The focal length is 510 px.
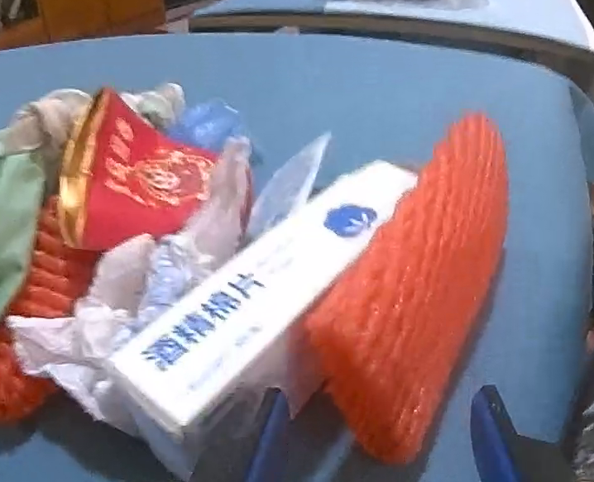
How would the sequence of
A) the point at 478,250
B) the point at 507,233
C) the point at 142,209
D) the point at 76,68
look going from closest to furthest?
the point at 478,250, the point at 142,209, the point at 507,233, the point at 76,68

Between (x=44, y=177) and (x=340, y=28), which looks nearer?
(x=44, y=177)

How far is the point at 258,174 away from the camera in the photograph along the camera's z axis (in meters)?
0.30

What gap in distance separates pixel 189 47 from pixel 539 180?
16.39 inches

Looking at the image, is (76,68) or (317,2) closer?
(76,68)

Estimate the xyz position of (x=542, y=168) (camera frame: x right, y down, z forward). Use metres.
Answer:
(0.149, -0.047, 0.285)

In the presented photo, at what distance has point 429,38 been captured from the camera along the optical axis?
0.58 metres

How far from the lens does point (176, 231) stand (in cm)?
19.0

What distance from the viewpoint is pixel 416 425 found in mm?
134

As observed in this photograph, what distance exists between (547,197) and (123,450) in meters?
0.25

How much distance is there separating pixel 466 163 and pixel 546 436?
104 millimetres

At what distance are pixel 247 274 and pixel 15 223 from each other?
116 millimetres

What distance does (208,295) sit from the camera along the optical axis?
0.14 meters

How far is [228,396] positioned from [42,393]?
3.87 inches

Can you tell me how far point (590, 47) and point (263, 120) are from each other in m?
0.42

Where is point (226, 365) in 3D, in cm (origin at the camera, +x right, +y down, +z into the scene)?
(-1.8, 3.0, 12.3)

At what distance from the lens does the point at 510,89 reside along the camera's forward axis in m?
0.39

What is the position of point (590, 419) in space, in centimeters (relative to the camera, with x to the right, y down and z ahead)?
(8.1, 5.0, 11.9)

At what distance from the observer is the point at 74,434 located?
0.17 m

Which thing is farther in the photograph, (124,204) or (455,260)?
(124,204)

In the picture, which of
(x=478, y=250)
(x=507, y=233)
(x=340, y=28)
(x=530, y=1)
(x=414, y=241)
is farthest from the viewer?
(x=530, y=1)

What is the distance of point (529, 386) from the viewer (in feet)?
0.55

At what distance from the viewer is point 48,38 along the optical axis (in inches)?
96.64
